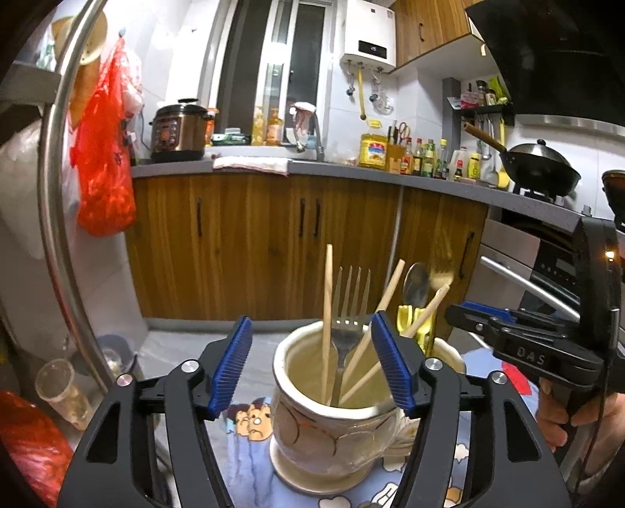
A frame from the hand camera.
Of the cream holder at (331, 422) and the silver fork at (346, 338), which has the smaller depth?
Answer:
the cream holder
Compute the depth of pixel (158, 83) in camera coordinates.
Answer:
80.1 centimeters
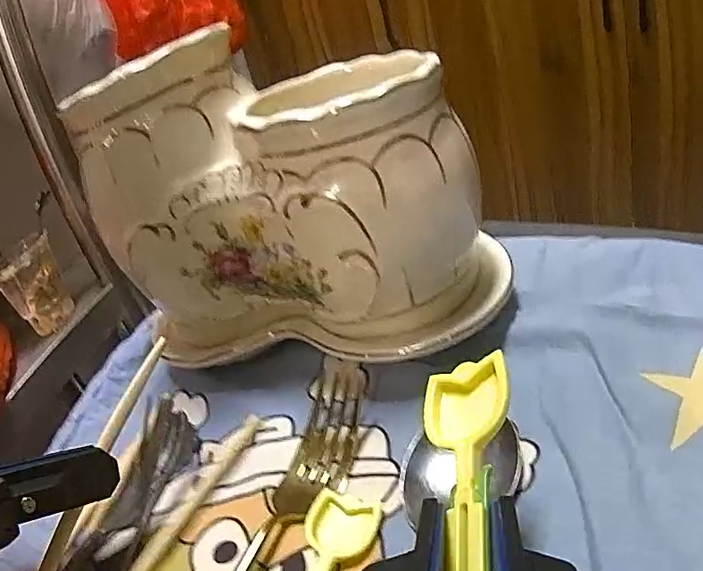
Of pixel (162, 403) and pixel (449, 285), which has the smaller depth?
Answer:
pixel (449, 285)
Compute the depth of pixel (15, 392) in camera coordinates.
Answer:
43.6 centimeters
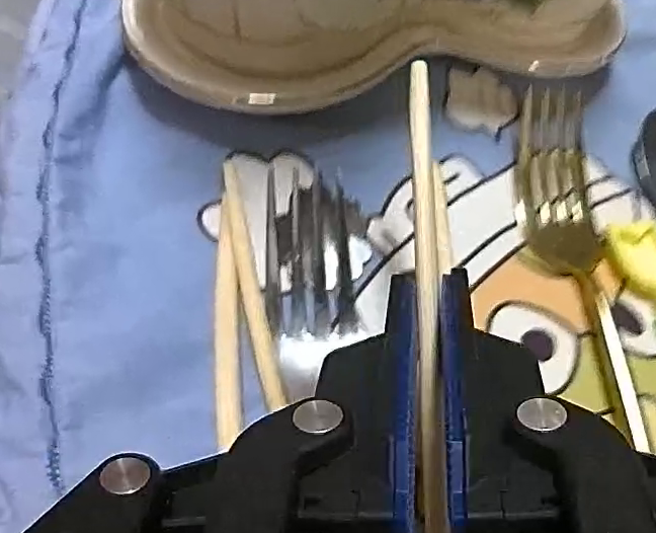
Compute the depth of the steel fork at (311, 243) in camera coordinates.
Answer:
17.4 centimeters
